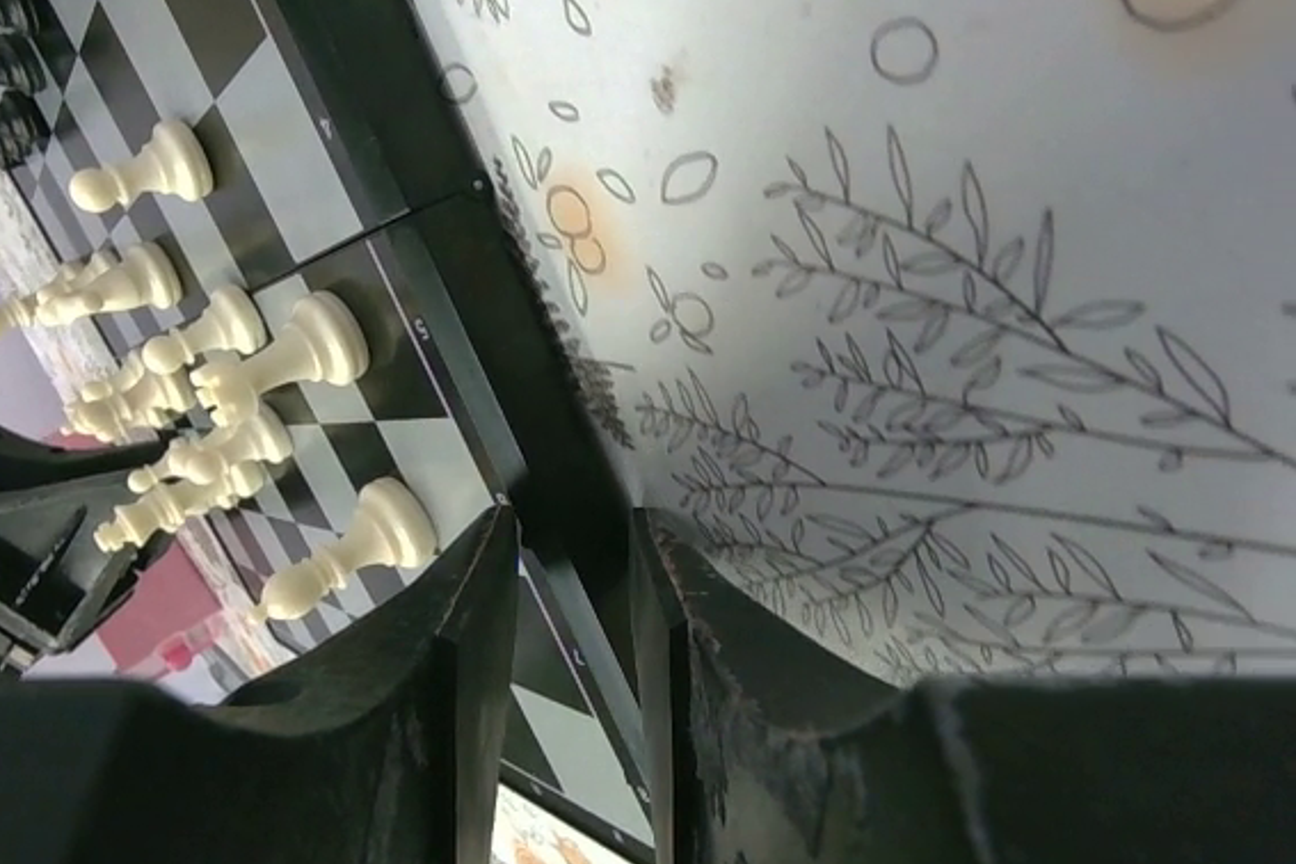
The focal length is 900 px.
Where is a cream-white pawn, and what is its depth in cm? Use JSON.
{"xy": [389, 533], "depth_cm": 18.1}
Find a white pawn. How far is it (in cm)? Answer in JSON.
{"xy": [170, 168], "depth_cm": 17.5}
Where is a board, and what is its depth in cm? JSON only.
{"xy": [161, 30], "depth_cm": 16.1}
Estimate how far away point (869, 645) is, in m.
0.12
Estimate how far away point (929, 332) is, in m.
0.09
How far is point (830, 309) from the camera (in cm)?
10.1
